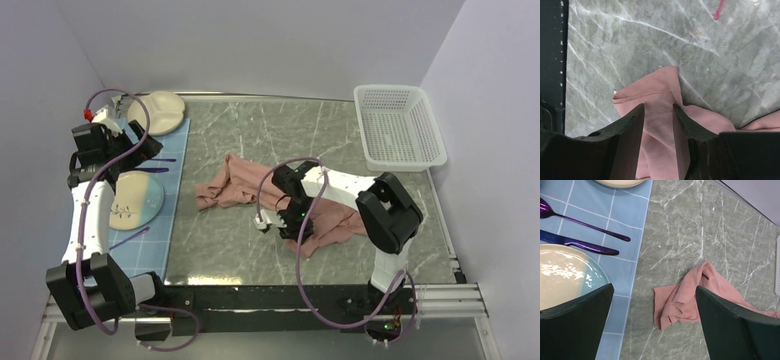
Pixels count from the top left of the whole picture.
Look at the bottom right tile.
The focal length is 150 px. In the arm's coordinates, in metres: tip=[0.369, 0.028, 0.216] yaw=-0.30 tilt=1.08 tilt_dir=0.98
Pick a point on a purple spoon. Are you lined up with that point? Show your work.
Purple spoon: pixel (589, 226)
Spot straight below the gripper: (614, 288)
Error right in the picture: about -0.061 m
Error up in the picture: about 0.130 m
Picture right, in the arm's axes = (cos(yaw), sin(yaw)) = (cos(-0.30), sin(-0.30)) = (0.955, -0.296)
Picture up, in the arm's axes = (-sin(yaw), cos(yaw)) = (0.296, 0.955)
Move = error right * picture right + error up * picture up = -0.061 * (0.955, -0.296) + 0.130 * (0.296, 0.955) = (-0.020, 0.142) m
New position = tip + move = (0.369, 0.028) + (-0.020, 0.142) = (0.349, 0.170) m
Distance to move = sqrt((-0.020)^2 + 0.142^2) = 0.143 m
Lined up (within 0.02 m)? 0.143 >= 0.02, so no
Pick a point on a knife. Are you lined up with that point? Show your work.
Knife: pixel (585, 245)
Spot straight below the gripper: (614, 288)
Error right in the picture: about -0.065 m
Error up in the picture: about 0.087 m
Picture right, in the arm's axes = (cos(yaw), sin(yaw)) = (cos(-0.30), sin(-0.30)) = (0.955, -0.296)
Picture up, in the arm's axes = (-sin(yaw), cos(yaw)) = (0.296, 0.955)
Move = error right * picture right + error up * picture up = -0.065 * (0.955, -0.296) + 0.087 * (0.296, 0.955) = (-0.036, 0.102) m
New position = tip + move = (0.369, 0.028) + (-0.036, 0.102) = (0.333, 0.130) m
Distance to move = sqrt((-0.036)^2 + 0.102^2) = 0.108 m
Lined up (within 0.02 m)? 0.108 >= 0.02, so no
